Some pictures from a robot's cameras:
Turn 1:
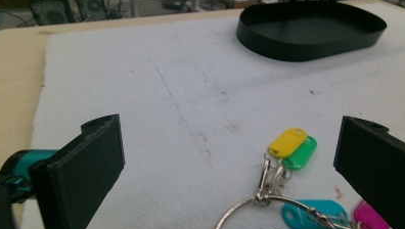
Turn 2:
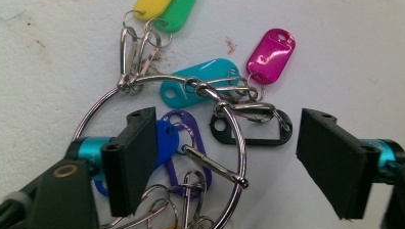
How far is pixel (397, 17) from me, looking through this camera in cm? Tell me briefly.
Looks like 17.1 cm.
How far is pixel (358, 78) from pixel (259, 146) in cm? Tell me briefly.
It's about 8.9 cm.
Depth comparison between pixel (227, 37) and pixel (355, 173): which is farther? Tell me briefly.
The more distant is pixel (227, 37).
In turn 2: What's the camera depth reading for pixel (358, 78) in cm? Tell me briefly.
The camera is 15.0 cm from pixel (358, 78).
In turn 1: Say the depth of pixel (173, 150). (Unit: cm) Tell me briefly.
About 20.2 cm from the camera.
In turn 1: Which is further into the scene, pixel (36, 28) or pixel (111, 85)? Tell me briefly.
pixel (36, 28)
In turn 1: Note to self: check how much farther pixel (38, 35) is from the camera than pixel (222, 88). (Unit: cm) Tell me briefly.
Around 9.5 cm deeper.
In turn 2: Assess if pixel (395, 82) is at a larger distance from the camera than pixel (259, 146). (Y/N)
Y
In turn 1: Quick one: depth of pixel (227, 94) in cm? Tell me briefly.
I'd estimate 26.4 cm.
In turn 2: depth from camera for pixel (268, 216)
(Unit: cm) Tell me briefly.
The depth is 11.8 cm.
